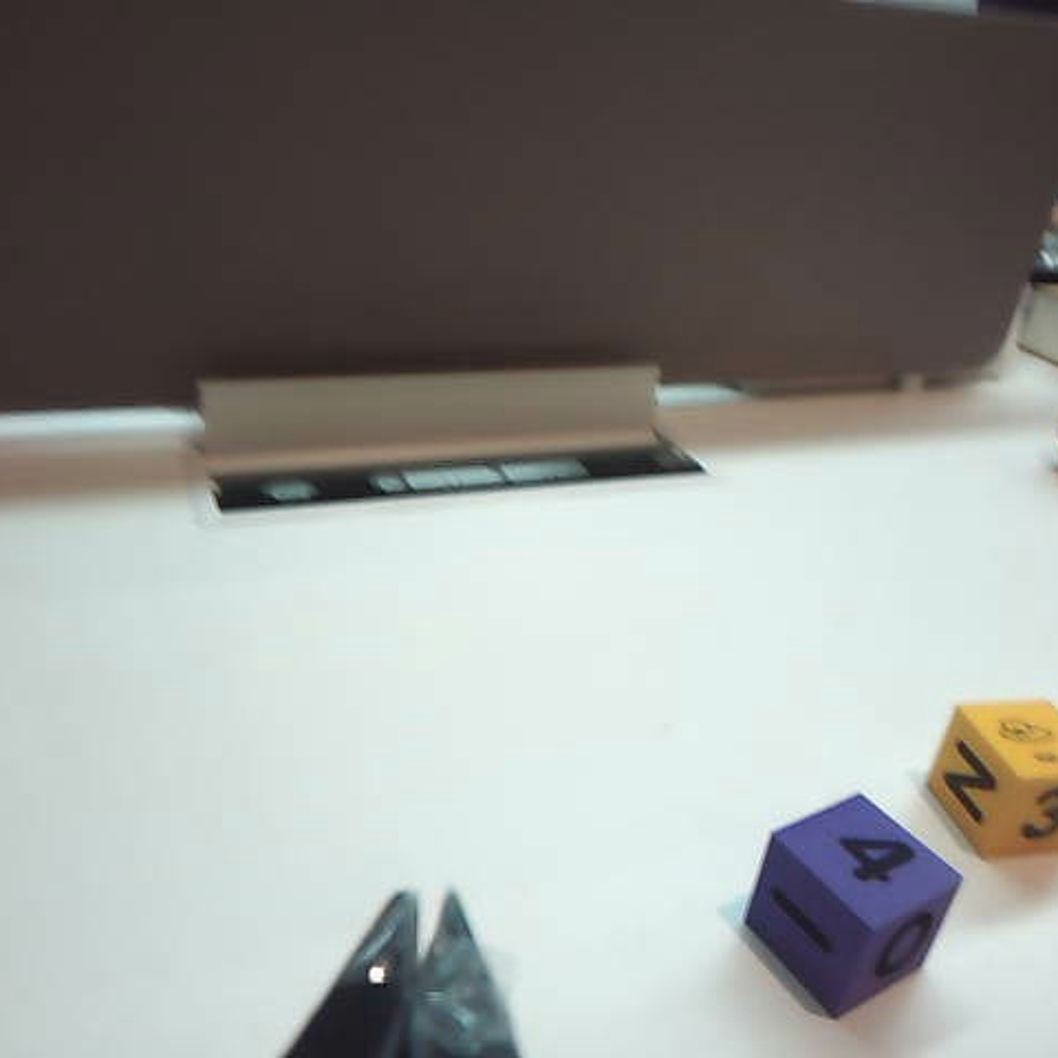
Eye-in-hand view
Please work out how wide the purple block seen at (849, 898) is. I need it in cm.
~6.8 cm

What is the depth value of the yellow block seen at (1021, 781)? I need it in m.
~0.429 m

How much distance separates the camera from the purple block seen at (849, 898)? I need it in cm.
~35.8 cm

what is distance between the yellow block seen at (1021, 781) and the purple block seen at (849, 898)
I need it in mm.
~122 mm

